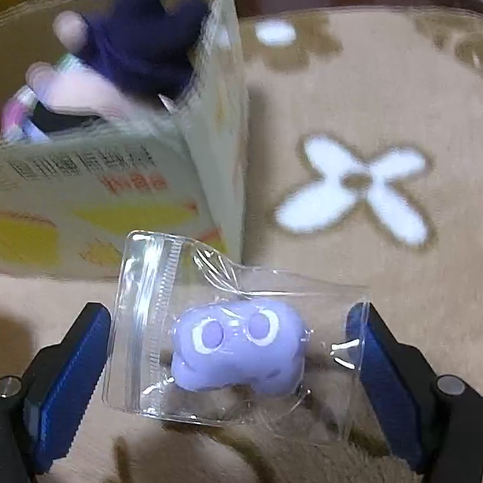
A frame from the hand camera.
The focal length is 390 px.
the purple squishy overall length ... 37 mm
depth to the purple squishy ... 102 mm
